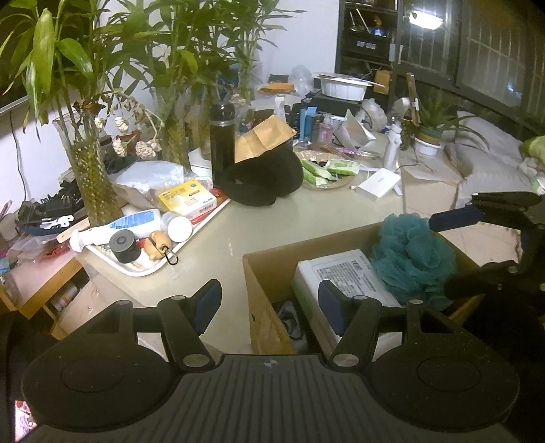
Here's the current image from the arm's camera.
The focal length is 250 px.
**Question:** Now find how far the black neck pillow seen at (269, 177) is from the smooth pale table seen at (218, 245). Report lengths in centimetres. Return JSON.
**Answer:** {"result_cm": 21.6}

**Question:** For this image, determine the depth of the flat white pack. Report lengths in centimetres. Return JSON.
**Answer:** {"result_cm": 24.9}

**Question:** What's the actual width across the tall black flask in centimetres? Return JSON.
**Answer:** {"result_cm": 5.7}

